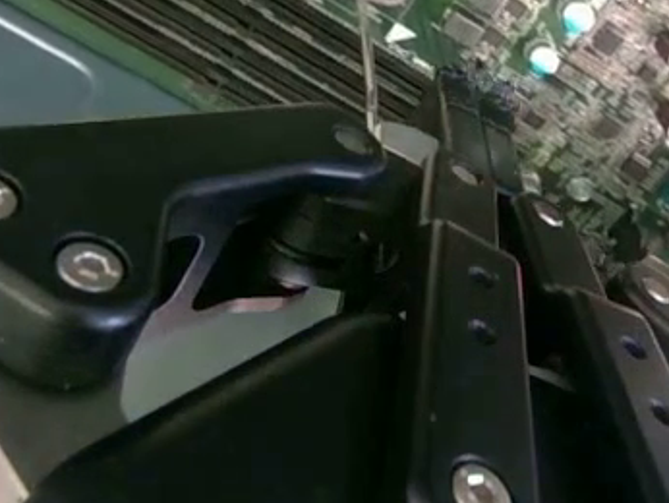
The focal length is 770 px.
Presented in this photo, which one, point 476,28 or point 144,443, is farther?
point 476,28

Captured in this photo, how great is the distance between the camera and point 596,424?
0.270ft

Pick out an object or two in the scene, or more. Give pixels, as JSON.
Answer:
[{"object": "thin wire locking lever", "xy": [368, 39]}]

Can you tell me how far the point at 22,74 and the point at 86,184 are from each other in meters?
0.14

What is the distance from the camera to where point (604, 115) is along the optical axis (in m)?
0.21

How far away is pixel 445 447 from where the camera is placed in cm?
6.7

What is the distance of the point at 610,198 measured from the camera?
23.1 centimetres

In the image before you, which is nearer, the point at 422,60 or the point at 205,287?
the point at 205,287

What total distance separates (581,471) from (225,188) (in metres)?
0.05

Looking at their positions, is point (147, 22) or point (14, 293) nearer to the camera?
point (14, 293)

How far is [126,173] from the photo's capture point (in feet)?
0.28

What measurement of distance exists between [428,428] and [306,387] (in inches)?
0.54

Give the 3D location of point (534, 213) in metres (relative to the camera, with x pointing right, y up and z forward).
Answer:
(0.031, 0.006, 0.119)

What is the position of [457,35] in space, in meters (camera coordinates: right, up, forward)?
(0.033, 0.058, 0.200)

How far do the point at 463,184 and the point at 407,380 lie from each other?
4.6 centimetres

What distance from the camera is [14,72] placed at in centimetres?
20.3

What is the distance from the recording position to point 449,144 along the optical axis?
0.13 m

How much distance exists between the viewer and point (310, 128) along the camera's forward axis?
0.11m
